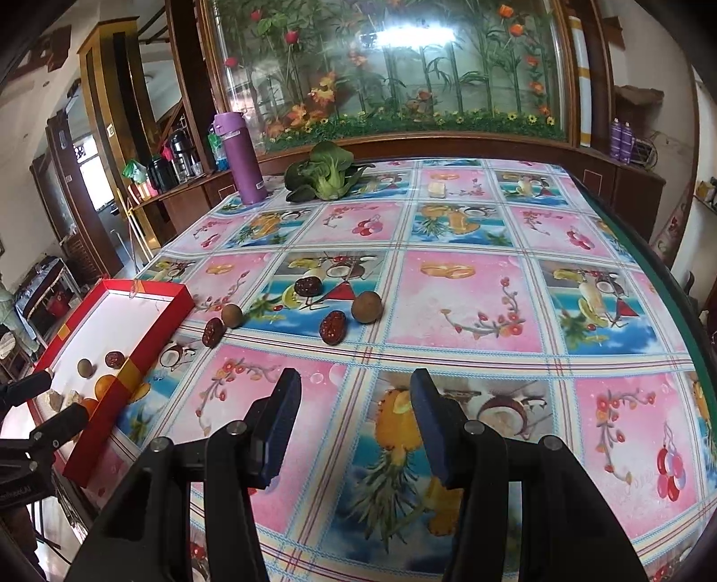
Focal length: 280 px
From the viewpoint of this photo, the bok choy at <330, 173> is 43.2 cm away.
The distance between the lens and the purple flask at <242, 161> is 49.9 cm.
From where the picture was taken, the spot at <243, 90> is about 109.5 cm away.
The camera sees the spot at <562, 153> at a depth of 89.1 cm.
Of the two, the spot at <340, 447> and the spot at <463, 248>, the farther is the spot at <463, 248>.
The distance separating the spot at <248, 169> and the bok choy at <330, 173> is roughly 21.5 cm.
A straight line from the purple flask at <242, 161> to the spot at <463, 248> would be 48.2 cm long.
